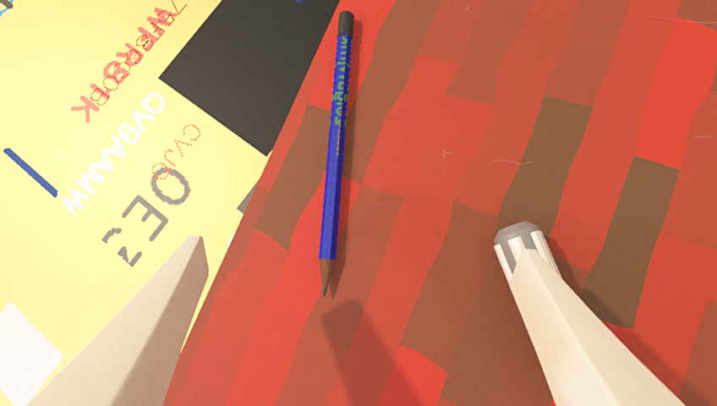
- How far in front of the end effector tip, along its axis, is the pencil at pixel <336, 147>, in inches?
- 2.4 inches.
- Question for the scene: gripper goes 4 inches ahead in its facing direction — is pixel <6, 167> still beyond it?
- No
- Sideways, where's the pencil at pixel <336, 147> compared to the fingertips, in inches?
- From here, 0.4 inches left.
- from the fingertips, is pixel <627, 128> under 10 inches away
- Yes
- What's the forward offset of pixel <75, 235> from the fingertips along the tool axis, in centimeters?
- Pixel <75, 235>: 5.4 centimeters.
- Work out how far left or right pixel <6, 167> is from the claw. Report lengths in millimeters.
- Roughly 179 millimeters left.
